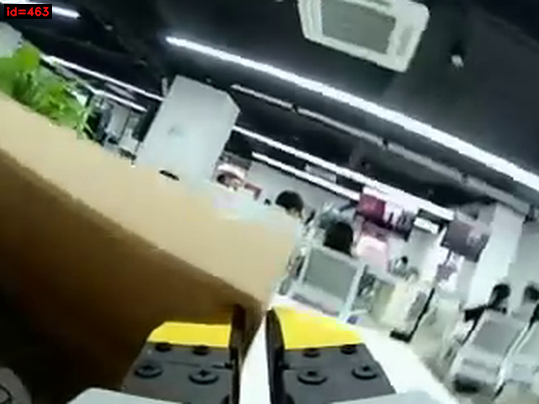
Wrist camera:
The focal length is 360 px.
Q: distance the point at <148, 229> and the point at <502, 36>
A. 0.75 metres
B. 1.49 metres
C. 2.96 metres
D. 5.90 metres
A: C.
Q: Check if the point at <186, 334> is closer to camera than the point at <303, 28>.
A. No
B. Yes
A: B.
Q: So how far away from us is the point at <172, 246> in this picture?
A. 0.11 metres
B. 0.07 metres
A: A.
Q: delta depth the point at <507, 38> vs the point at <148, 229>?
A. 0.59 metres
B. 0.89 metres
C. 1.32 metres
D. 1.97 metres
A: D.
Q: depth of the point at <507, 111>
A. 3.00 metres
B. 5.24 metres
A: A.
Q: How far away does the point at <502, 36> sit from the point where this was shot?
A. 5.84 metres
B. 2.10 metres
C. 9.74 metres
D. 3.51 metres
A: B.
